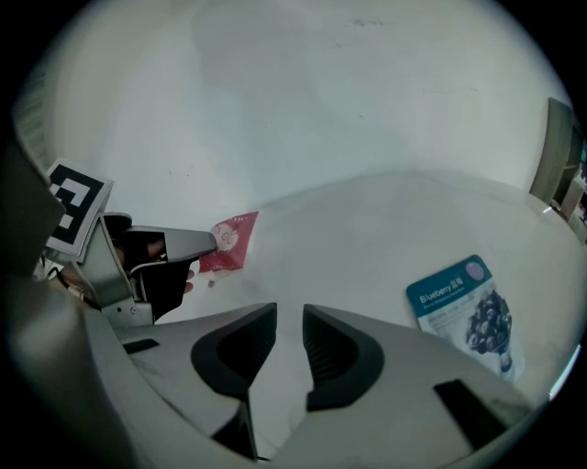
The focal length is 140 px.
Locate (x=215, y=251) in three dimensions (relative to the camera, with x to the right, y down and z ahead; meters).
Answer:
(-0.093, 0.021, 0.152)

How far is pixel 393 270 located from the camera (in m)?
0.131

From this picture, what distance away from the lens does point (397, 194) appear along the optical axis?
20.0 cm

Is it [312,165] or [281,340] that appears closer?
[281,340]

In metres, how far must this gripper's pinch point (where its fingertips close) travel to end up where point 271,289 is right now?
0.078

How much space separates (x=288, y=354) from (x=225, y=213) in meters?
0.394

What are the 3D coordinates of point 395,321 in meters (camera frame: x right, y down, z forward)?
(0.097, 0.083, 0.098)

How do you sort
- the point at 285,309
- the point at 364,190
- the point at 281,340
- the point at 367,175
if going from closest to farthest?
the point at 281,340
the point at 285,309
the point at 364,190
the point at 367,175

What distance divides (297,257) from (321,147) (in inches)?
8.80

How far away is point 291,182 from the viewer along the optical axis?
31.3 cm

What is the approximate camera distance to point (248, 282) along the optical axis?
0.203m

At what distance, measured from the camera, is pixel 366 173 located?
271mm

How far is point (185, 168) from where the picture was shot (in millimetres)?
299

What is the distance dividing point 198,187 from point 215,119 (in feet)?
0.633

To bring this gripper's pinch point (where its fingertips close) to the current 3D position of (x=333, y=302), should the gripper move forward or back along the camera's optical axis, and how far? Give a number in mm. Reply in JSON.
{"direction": "forward", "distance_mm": 31}

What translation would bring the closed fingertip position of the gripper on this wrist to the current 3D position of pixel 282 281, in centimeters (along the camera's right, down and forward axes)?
(-0.6, 1.2, 7.4)

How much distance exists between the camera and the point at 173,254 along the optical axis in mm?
103

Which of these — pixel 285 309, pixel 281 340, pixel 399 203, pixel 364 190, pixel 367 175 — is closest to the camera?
pixel 281 340

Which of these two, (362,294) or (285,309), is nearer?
(362,294)

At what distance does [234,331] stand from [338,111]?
33.1 centimetres

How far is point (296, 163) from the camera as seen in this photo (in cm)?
28.0

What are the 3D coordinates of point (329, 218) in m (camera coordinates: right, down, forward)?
(0.063, -0.027, 0.227)

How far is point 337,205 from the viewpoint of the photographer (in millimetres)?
241

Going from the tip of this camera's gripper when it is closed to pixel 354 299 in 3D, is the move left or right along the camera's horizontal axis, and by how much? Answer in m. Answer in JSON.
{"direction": "right", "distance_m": 0.073}

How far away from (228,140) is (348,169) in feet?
0.887

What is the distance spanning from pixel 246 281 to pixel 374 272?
0.596 feet

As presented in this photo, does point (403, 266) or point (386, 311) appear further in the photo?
point (403, 266)
